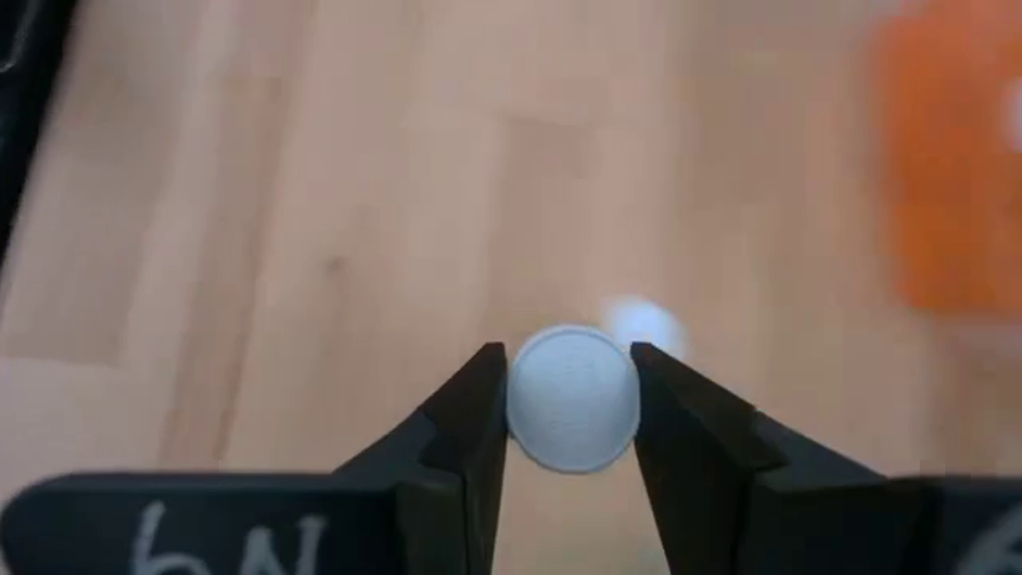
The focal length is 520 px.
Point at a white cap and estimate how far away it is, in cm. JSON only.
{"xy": [572, 382], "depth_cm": 9.5}
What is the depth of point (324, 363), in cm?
21.1
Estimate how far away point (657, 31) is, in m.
0.264
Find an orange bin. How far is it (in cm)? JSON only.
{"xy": [949, 55], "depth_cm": 27.1}
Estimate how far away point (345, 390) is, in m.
0.211
